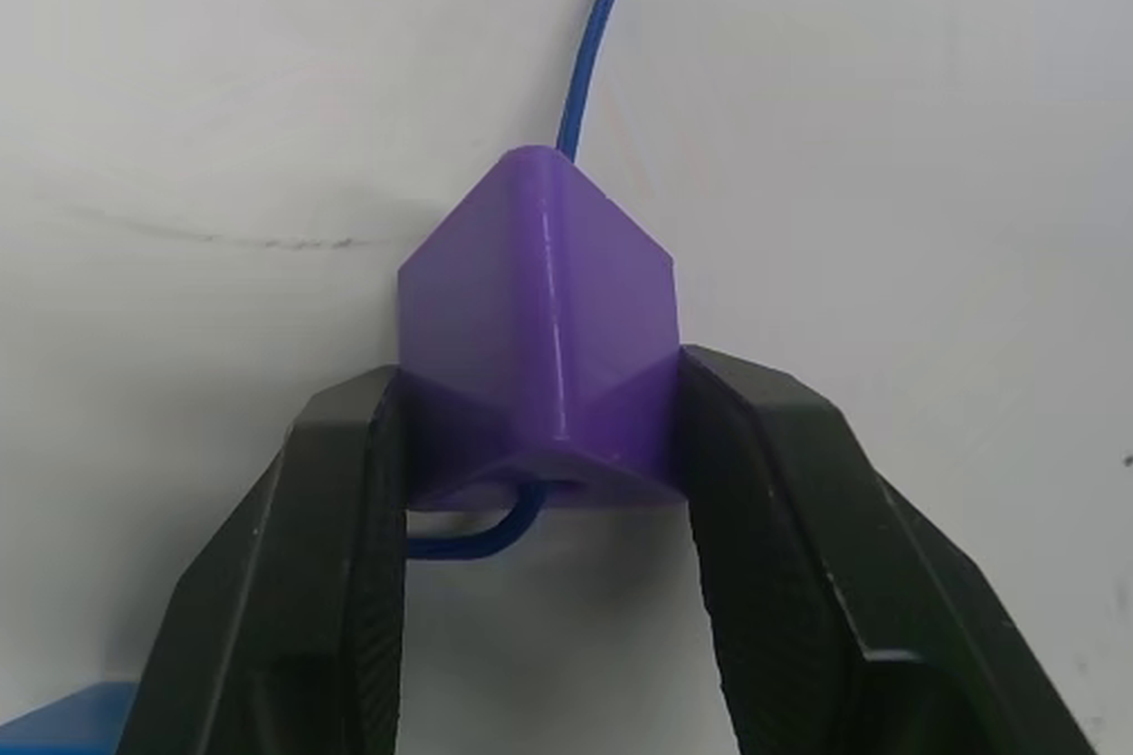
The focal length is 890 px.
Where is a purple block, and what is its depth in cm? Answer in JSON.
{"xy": [539, 340], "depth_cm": 7.8}
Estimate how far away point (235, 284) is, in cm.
11.2
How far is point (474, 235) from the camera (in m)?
0.09
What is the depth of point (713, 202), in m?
0.11
